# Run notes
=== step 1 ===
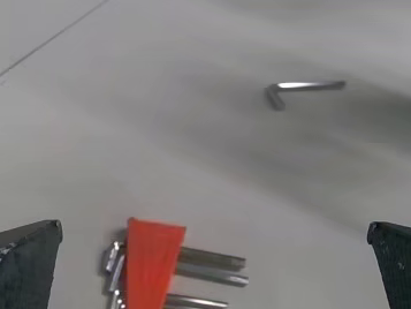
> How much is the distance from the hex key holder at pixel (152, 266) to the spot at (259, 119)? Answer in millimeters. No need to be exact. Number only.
142
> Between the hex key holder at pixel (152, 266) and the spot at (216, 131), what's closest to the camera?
hex key holder at pixel (152, 266)
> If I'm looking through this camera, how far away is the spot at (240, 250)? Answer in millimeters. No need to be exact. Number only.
226
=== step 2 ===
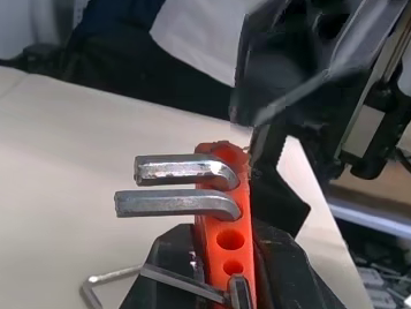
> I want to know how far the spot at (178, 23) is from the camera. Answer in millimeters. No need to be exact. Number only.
635
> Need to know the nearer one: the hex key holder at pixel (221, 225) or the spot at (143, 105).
hex key holder at pixel (221, 225)
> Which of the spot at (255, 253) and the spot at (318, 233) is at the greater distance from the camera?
spot at (318, 233)
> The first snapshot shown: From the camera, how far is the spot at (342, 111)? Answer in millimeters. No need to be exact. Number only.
336
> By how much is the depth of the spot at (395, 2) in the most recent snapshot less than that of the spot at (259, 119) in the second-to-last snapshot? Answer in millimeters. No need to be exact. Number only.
178
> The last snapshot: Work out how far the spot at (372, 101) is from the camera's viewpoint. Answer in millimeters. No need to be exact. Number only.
159
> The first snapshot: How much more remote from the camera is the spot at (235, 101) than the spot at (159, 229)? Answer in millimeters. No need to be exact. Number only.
102
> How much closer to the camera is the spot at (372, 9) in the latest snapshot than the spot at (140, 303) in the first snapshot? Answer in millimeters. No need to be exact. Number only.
78
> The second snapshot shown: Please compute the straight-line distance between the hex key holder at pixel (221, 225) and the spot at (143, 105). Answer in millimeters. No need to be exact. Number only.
615
